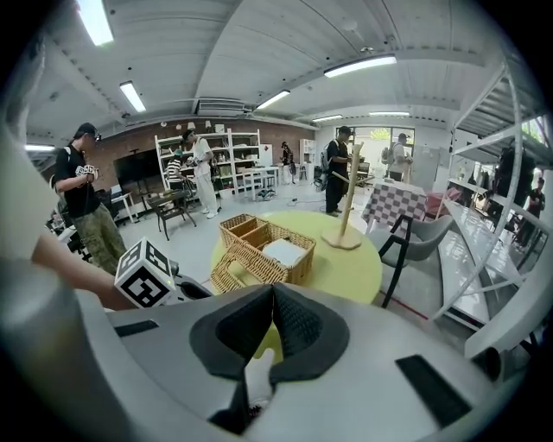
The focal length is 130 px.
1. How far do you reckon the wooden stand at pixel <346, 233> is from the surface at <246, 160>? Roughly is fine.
407 centimeters
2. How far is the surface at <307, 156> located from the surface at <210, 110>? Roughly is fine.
418 centimeters
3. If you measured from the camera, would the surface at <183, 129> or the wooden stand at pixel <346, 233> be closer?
The wooden stand at pixel <346, 233>
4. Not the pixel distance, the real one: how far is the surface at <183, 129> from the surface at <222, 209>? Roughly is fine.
275 centimeters
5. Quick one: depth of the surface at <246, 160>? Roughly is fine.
388 centimeters
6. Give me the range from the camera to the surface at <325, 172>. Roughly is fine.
212 centimeters
